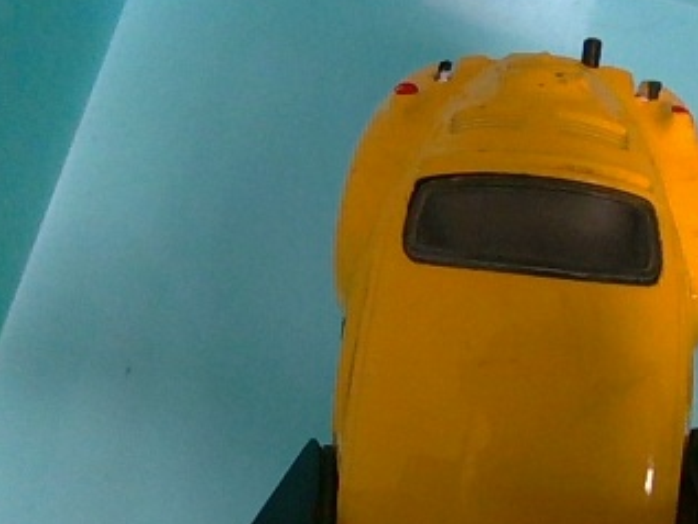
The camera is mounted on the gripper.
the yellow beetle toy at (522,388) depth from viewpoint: 0.082 m
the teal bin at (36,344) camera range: 0.198 m
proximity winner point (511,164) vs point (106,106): Point (511,164)
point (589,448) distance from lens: 0.081 m
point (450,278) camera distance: 0.086 m
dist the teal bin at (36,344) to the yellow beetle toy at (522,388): 0.144 m
